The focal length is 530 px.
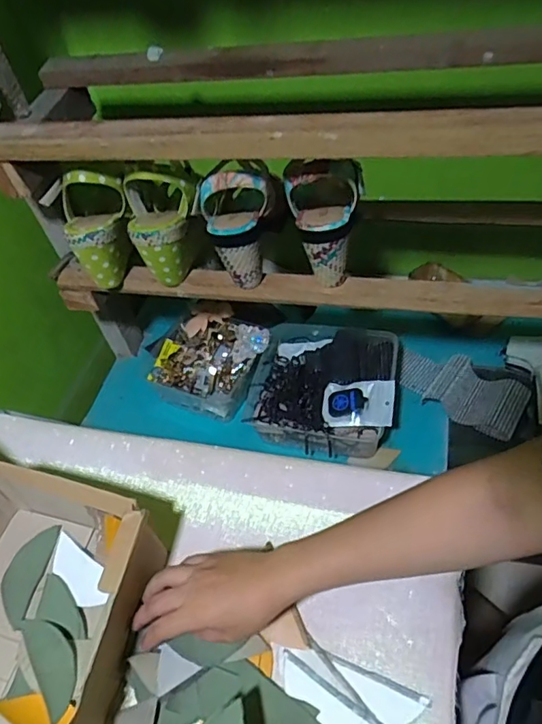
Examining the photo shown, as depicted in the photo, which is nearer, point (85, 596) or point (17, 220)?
point (85, 596)

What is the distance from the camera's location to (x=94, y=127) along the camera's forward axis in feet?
1.777

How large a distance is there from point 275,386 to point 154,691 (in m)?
0.413

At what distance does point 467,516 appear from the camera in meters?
0.375

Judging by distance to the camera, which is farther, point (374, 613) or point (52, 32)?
point (52, 32)

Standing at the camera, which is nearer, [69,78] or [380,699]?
[380,699]

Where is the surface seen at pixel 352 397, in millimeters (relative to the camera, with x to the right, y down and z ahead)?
(110, 47, 724)

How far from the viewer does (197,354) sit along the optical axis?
0.828 metres

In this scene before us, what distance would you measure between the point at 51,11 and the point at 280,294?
0.519 m

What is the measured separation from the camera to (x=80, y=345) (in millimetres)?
864

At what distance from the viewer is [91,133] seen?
53.3 cm

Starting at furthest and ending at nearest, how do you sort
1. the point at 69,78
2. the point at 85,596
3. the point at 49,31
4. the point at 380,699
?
the point at 49,31
the point at 69,78
the point at 85,596
the point at 380,699

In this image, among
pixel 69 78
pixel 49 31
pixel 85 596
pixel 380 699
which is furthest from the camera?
pixel 49 31

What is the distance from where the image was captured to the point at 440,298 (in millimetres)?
588

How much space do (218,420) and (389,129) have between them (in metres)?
0.488

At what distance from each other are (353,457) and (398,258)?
40.1cm

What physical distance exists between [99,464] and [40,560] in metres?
0.118

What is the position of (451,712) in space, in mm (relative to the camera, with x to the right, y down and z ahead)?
(154, 299, 457)

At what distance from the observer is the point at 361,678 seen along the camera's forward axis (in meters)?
0.477

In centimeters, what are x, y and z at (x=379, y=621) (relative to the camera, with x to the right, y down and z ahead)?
(10.3, 24.5, 50.6)

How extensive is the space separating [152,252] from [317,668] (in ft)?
1.507

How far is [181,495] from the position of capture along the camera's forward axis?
60.1 centimetres

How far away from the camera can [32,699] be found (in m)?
0.490
